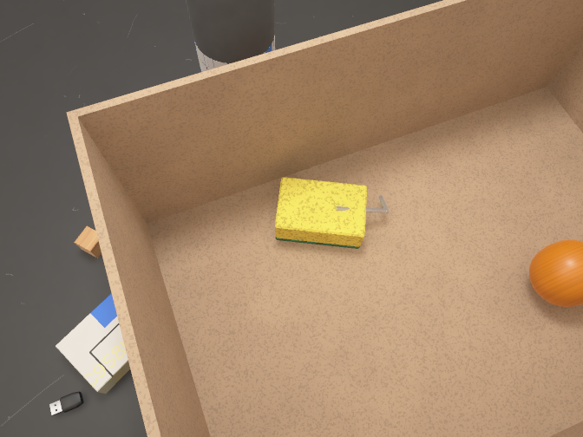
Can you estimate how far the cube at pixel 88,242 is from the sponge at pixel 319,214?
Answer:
27.1 centimeters
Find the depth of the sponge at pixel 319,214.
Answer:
54.6 centimeters
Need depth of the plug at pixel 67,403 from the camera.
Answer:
48.8 centimeters
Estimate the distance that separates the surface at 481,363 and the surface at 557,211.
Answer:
22.3 centimeters
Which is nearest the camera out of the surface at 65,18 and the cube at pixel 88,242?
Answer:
The cube at pixel 88,242
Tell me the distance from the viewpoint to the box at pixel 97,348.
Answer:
49.5 centimeters
